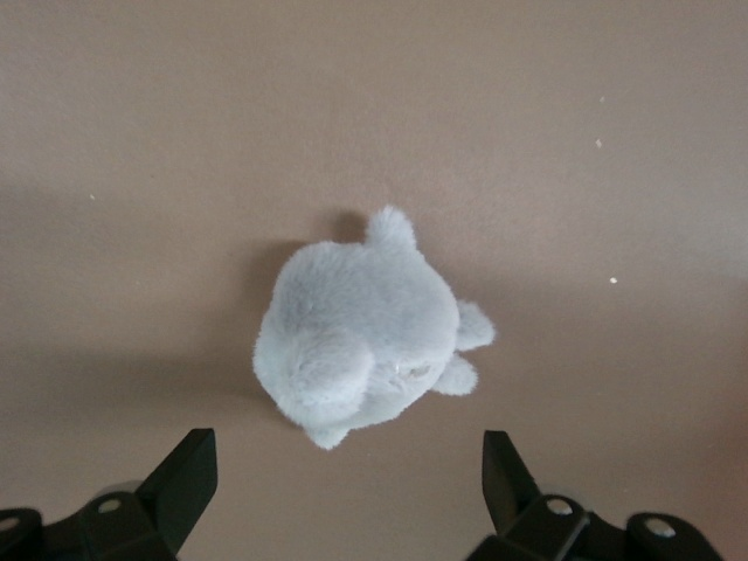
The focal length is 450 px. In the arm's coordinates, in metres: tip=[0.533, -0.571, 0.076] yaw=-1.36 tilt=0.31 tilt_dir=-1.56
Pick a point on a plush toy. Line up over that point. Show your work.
Plush toy: pixel (365, 330)
Where the gripper would land: (339, 436)
Offset right in the picture: about 0.010 m
Offset up in the picture: about 0.043 m
Picture right, in the arm's axes = (cos(yaw), sin(yaw)) = (cos(-1.36), sin(-1.36)) = (0.209, -0.978)
Picture up, in the arm's axes = (-sin(yaw), cos(yaw)) = (0.978, 0.209)
Move = offset right * picture right + offset up * picture up = 0.010 * (0.209, -0.978) + 0.043 * (0.978, 0.209) = (0.044, -0.001) m
New position = tip + move = (0.533, -0.571) + (0.044, -0.001) = (0.577, -0.572) m
Length of the move = sqrt(0.044^2 + (-0.001)^2) = 0.044 m
Lined up before moving (within 0.02 m)? 0.044 >= 0.02, so no
